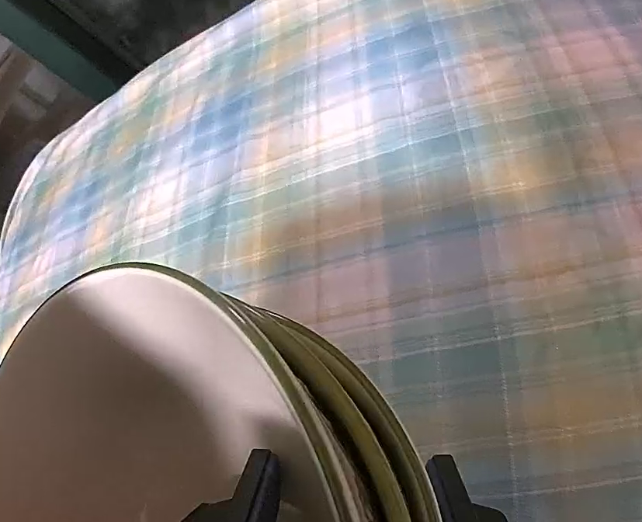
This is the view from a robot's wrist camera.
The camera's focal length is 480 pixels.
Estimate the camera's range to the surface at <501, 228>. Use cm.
22.9
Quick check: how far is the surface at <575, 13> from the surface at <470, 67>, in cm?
9.2
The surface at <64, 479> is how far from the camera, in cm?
11.5
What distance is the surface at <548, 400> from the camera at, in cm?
18.3
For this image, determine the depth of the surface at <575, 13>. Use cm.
26.6
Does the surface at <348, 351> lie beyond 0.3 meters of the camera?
No.
